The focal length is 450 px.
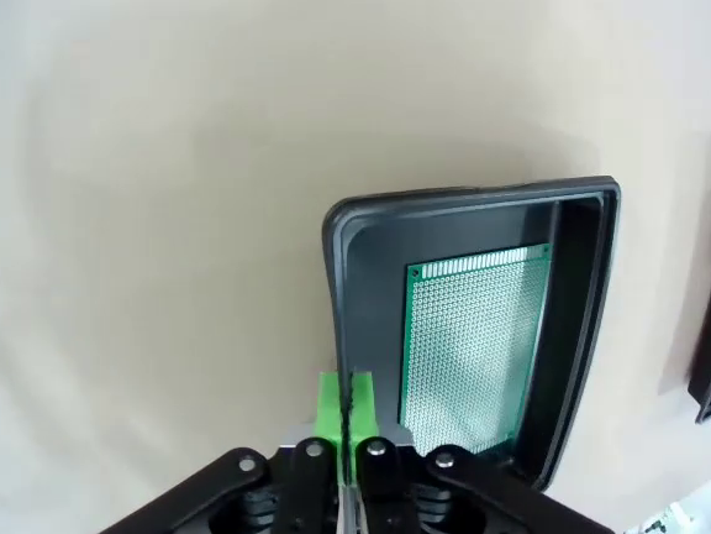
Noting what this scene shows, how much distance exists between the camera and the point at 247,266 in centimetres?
18.0

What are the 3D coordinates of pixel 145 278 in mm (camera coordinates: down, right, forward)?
(5, -90, 175)

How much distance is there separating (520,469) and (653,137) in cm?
19.5

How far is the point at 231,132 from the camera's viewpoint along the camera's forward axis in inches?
6.31

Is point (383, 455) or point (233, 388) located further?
point (233, 388)

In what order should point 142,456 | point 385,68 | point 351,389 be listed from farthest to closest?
1. point 142,456
2. point 385,68
3. point 351,389

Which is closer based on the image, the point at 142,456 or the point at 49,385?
the point at 49,385

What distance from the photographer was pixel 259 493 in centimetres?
9.4

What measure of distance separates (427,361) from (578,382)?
0.253 feet

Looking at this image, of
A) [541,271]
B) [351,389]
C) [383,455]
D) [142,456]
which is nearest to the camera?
[383,455]

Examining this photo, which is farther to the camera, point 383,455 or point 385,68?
point 385,68

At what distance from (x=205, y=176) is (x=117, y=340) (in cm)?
8.8

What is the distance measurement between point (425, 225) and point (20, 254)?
0.176 meters

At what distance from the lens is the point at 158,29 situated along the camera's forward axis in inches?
5.53

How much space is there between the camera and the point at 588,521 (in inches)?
3.05

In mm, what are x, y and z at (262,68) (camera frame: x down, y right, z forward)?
(-75, -35, 153)

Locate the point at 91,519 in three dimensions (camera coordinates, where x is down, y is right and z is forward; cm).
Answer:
(16.8, -17.3, 22.3)

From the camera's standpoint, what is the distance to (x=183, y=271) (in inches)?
6.95

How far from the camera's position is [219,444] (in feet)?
0.695

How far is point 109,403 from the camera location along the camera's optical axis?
7.62 inches

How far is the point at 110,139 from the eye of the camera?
15.2cm

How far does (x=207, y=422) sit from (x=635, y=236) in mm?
246

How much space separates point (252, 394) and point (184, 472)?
7.1cm
